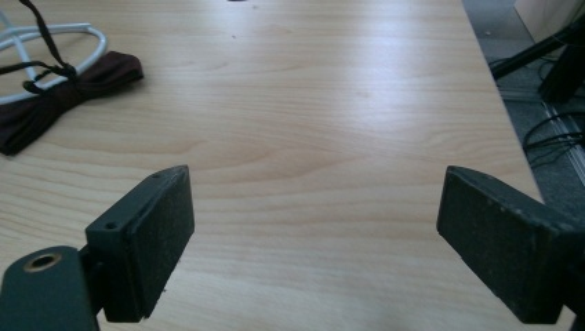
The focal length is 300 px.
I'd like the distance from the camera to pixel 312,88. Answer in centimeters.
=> 23.3
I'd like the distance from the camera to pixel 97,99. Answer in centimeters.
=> 24.4
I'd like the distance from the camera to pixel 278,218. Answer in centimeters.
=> 16.0
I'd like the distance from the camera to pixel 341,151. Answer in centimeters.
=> 18.9
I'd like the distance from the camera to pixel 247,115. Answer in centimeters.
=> 21.8
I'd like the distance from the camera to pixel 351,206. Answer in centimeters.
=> 16.2
